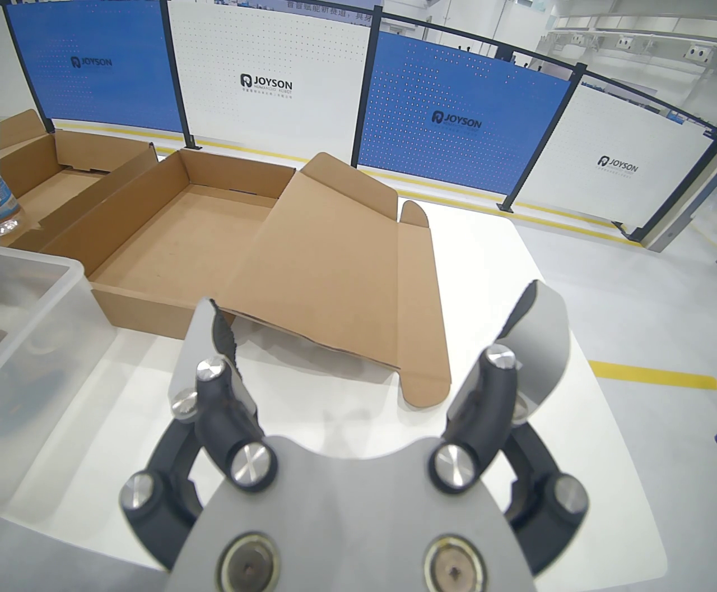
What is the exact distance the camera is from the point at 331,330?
0.285 metres

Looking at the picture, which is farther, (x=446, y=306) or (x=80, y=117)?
(x=80, y=117)

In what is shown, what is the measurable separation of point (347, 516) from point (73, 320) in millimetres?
303

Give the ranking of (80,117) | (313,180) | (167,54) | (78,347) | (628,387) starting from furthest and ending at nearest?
(80,117)
(167,54)
(628,387)
(313,180)
(78,347)

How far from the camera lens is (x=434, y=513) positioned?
0.052m

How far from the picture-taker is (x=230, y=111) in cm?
215.1

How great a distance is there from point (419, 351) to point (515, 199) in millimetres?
2703

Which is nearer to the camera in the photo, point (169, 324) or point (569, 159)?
point (169, 324)

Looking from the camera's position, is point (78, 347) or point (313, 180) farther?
point (313, 180)

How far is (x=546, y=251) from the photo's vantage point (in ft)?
6.580

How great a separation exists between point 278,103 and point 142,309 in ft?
7.848

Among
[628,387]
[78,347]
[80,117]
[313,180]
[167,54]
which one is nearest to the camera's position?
[78,347]

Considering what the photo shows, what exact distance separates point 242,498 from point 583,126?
284.1 centimetres

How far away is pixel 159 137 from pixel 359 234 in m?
2.940

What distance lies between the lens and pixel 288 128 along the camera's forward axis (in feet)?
7.284

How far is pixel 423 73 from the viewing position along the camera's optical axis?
184.6 centimetres

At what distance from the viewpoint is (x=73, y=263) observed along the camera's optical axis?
8.63 inches

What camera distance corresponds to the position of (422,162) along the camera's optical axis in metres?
2.307

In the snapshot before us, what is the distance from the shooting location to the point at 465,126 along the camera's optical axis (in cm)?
205.8

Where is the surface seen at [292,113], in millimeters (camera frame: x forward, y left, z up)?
(2131, 532, 1402)

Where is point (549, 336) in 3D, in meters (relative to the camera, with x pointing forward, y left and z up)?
(0.083, -0.060, -0.016)

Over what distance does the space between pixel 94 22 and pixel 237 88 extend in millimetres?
1181

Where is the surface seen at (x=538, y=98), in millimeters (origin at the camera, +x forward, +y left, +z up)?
(1857, -1310, 1364)
